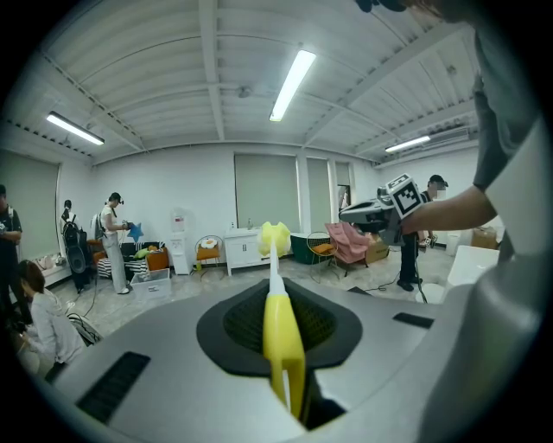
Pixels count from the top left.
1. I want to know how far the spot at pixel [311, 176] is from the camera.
roughly 3.31 metres
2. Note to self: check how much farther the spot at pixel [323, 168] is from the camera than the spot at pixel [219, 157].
roughly 0.88 metres
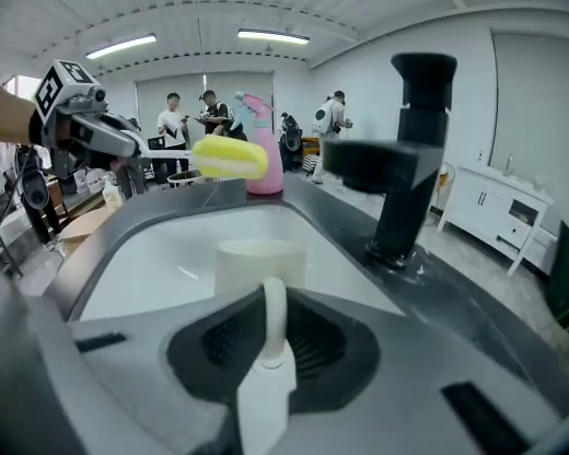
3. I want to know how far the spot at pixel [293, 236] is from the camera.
roughly 0.25 metres
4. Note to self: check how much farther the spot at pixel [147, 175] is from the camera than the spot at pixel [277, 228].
roughly 2.83 metres
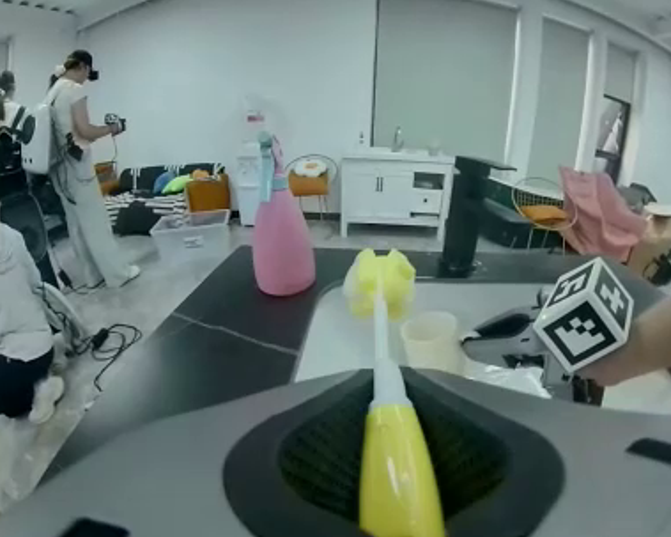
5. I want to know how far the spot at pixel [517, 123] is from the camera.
roughly 2.14 metres
